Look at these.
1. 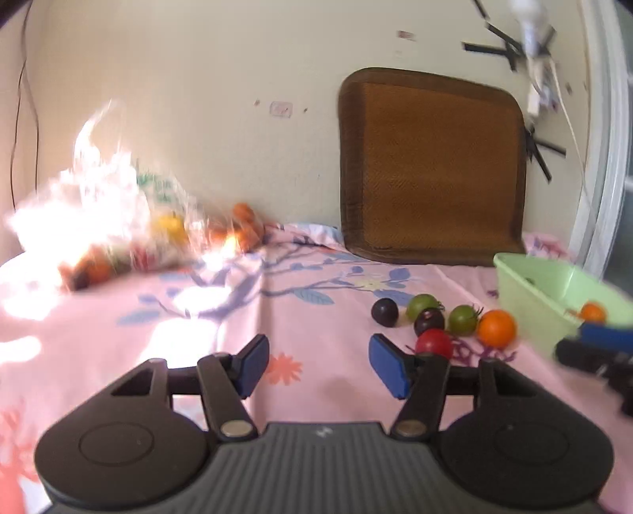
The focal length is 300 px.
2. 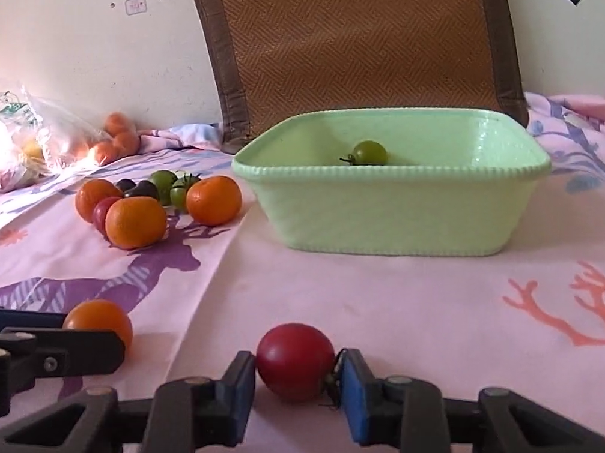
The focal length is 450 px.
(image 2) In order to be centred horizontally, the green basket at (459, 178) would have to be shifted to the left.
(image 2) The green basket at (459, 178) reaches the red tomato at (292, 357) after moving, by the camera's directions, 72 mm to the left, 64 mm down and 50 mm back.
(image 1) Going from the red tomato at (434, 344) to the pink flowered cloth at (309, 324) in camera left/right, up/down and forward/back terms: 91 mm to the left, 8 mm up and 47 mm forward.
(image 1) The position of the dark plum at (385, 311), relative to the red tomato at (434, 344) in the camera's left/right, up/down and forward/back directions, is 27 mm to the left, 18 mm up and 50 mm forward.
